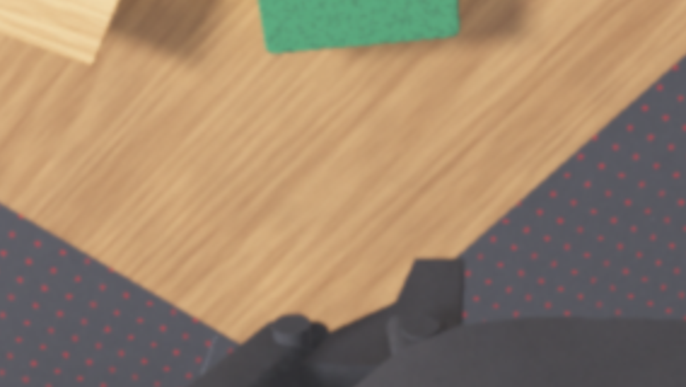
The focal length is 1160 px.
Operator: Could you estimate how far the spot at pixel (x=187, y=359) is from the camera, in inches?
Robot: Roughly 21.6 inches from the viewpoint.
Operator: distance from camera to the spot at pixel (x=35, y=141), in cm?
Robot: That's 47.7 centimetres.
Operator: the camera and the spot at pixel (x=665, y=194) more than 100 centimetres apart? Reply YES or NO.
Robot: NO
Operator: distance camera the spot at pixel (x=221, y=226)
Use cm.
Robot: About 50.4 centimetres.
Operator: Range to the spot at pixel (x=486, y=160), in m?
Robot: 0.488 metres.
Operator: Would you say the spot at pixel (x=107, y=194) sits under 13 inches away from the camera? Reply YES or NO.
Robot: NO
